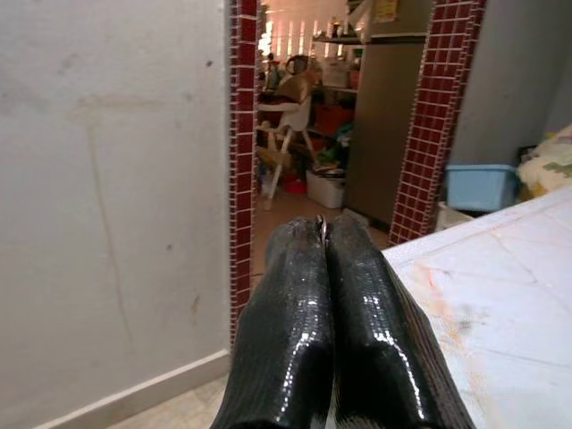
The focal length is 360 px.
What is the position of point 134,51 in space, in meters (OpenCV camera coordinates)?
(-0.295, -0.316, 0.726)

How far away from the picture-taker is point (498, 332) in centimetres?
28.0

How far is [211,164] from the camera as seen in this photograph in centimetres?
88.4

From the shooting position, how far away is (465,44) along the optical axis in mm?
1249

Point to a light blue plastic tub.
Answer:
(481, 186)

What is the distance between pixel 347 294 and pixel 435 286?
0.999 feet

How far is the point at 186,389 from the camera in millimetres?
1027

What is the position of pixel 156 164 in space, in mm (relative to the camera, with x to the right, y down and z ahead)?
(-282, -102, 819)

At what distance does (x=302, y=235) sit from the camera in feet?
0.265

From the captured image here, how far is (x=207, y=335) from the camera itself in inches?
40.90

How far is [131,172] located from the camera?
79.7cm

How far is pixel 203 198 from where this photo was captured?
899 millimetres

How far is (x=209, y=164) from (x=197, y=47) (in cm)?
26.1

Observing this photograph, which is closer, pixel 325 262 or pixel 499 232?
pixel 325 262

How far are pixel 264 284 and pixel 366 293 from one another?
0.019 metres

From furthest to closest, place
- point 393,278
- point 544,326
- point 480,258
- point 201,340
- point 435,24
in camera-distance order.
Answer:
point 435,24 → point 201,340 → point 480,258 → point 544,326 → point 393,278

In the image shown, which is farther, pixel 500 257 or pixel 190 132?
pixel 190 132

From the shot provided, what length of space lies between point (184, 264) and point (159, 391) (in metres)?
0.363
